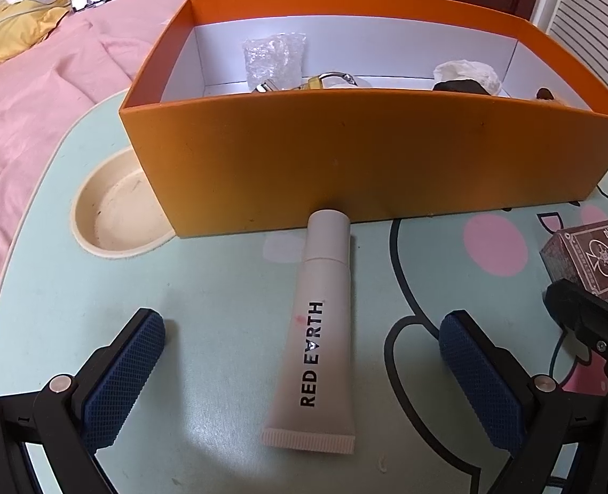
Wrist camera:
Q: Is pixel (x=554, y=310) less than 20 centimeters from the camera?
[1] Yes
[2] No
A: [1] Yes
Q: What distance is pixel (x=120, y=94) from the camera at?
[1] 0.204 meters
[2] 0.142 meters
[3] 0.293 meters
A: [1] 0.204 meters
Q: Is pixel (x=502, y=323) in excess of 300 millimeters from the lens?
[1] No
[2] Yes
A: [1] No
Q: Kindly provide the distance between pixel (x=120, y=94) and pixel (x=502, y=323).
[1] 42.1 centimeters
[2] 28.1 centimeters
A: [2] 28.1 centimeters
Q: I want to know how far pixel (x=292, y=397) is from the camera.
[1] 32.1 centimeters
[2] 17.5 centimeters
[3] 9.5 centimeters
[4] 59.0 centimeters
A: [3] 9.5 centimeters
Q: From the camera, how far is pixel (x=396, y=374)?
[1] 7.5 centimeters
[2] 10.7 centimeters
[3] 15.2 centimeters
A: [2] 10.7 centimeters
